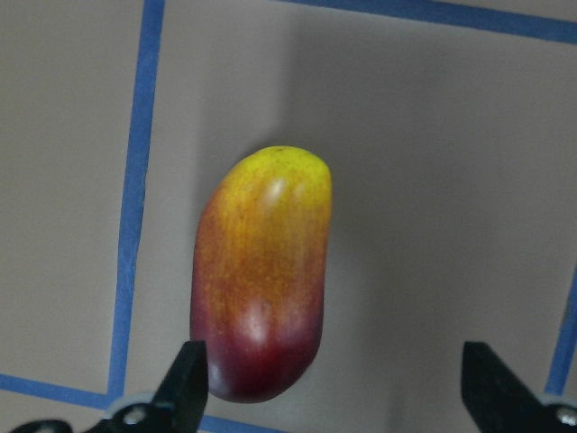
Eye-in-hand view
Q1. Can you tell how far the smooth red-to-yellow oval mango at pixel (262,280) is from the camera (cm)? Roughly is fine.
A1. 17 centimeters

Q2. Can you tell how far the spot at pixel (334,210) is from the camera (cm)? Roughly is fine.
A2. 22 centimeters

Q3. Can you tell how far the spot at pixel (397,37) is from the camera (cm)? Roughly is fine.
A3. 20 centimeters

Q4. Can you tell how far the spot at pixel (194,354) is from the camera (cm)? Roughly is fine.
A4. 14 centimeters

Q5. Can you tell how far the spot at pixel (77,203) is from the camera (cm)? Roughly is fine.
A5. 22 centimeters

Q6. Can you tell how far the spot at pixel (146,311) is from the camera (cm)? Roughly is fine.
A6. 23 centimeters

